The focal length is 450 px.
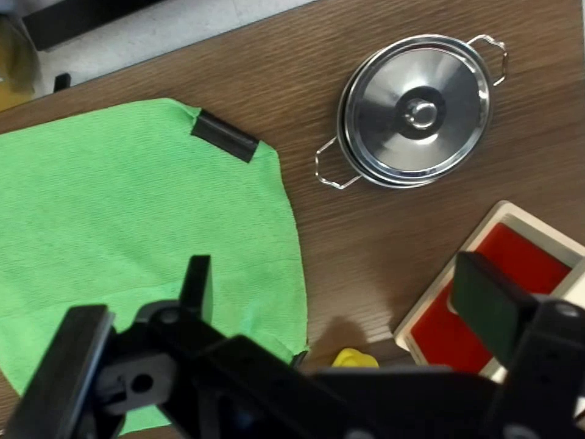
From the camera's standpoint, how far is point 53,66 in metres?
0.986

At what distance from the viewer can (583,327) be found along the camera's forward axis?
0.377 feet

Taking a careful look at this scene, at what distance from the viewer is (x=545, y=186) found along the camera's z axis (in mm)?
352

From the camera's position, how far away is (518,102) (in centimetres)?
33.4

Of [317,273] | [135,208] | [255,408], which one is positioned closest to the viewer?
[255,408]

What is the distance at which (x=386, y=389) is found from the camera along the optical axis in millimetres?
92

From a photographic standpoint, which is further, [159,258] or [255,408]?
[159,258]

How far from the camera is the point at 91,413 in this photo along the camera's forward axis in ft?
0.272

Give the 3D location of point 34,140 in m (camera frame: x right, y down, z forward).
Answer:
(-0.199, -0.061, 0.331)

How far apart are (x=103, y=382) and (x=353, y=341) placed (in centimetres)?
32.9

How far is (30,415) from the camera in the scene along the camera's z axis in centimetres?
7.8

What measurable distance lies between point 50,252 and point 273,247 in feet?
0.605

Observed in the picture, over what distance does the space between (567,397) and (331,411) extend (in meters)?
0.044

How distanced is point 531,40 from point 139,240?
32.3 cm

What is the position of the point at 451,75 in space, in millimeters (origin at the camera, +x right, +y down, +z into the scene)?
(106, -97, 310)

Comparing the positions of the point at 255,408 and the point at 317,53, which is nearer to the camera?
the point at 255,408

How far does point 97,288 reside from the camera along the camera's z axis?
36.9 centimetres

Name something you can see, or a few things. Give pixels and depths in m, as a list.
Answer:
- lid [387,133]: 0.323 m
